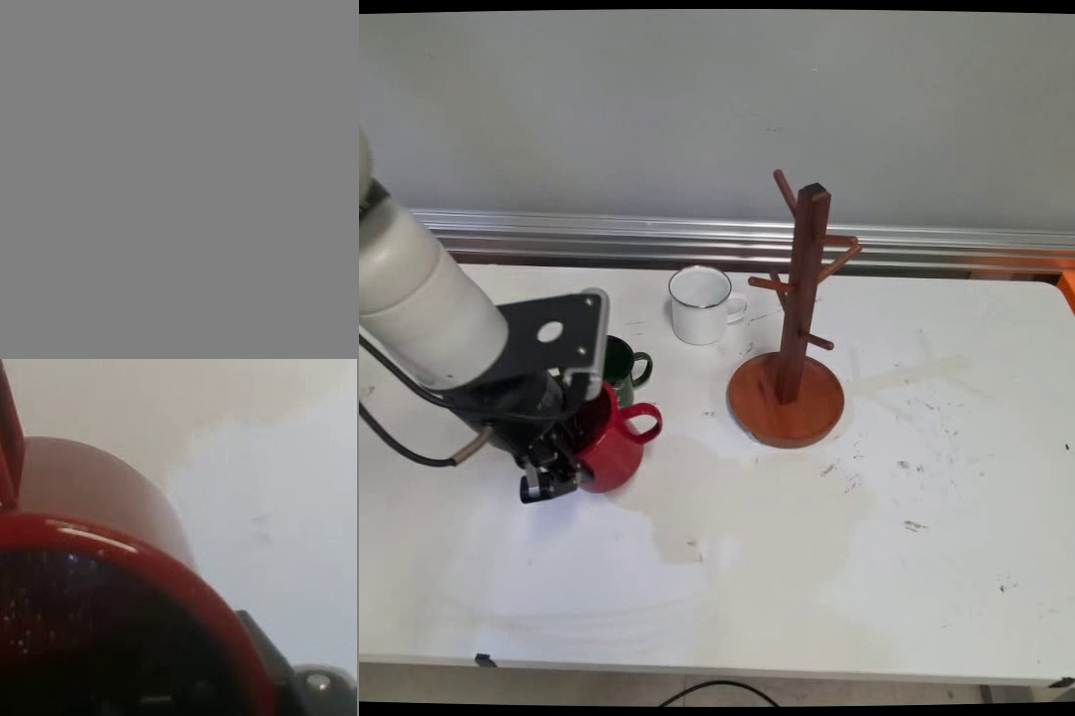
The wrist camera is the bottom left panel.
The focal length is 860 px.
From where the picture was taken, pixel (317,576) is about 11.9 inches away.
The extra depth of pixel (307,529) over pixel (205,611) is 6.4 inches.
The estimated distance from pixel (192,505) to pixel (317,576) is 1.9 inches.
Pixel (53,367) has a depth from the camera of 11.8 inches.
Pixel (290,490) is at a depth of 11.9 inches.
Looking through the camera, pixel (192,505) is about 11.9 inches away.
